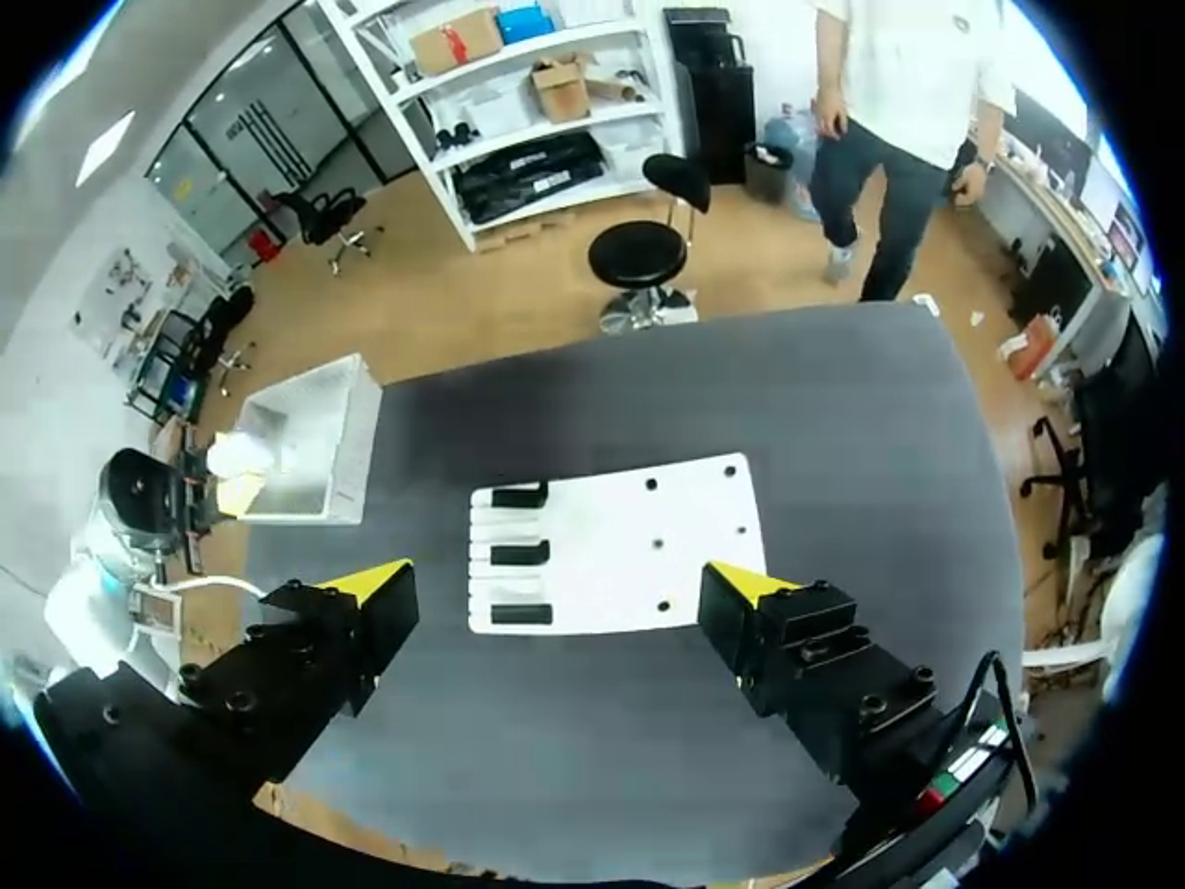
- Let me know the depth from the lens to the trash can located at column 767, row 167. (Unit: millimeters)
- The depth is 1367 millimeters.
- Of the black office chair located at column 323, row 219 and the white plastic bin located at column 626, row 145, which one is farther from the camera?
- The farther one is the black office chair.
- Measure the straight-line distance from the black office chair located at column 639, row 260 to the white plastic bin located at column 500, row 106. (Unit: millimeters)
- approx 989 millimeters
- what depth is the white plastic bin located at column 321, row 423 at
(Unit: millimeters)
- Its depth is about 571 millimeters.
